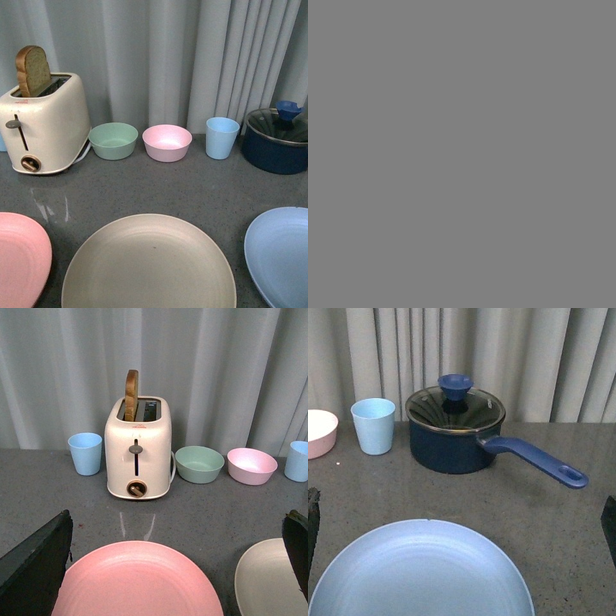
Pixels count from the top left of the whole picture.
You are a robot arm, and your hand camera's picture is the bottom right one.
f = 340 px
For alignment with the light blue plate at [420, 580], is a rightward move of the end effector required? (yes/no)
no
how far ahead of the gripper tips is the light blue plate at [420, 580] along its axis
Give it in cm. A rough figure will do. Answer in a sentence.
Measured along the approach axis, the fingertips are short of the light blue plate at [420, 580] by 18 cm.
